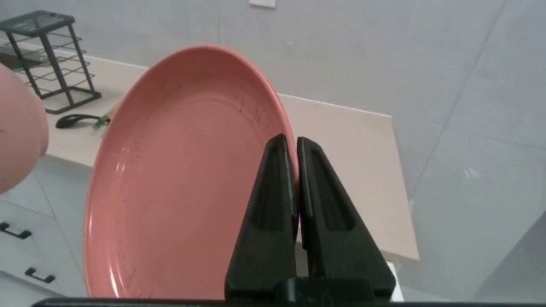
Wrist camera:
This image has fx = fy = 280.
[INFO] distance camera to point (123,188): 0.21 metres
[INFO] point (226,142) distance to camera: 0.17 metres
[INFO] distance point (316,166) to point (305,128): 0.76 metres
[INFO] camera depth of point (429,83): 0.86 metres
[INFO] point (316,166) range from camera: 0.11 metres
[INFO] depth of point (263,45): 0.94 metres
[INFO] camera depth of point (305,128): 0.86 metres
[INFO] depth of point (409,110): 0.92 metres
